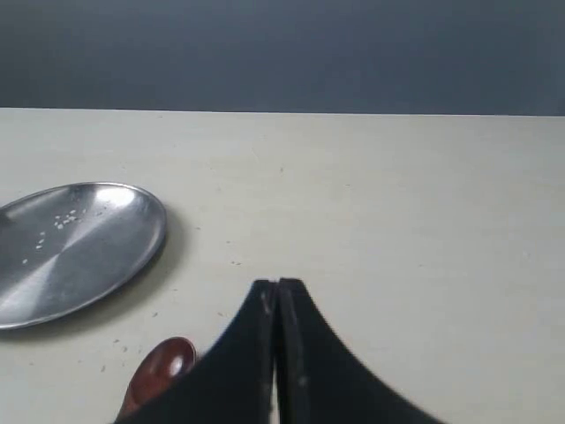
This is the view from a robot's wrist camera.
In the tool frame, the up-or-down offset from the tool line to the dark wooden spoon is 14 cm down.
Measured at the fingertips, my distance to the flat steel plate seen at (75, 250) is 35 cm.
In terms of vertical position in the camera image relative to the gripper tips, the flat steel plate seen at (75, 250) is further up.
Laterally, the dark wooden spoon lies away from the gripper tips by 8 cm to the left.
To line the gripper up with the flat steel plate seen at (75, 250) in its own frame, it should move 19 cm to the left and 12 cm down.
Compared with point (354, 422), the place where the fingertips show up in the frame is higher.
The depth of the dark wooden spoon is 29 cm.
